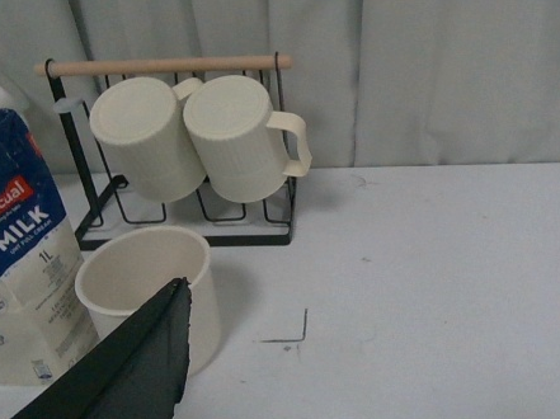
> Check this for me: is the cup wider than 40 millimeters?
Yes
> Would a person carrying the white mug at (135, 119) over to the cup have to move it toward the right or the left side of the photo?
right
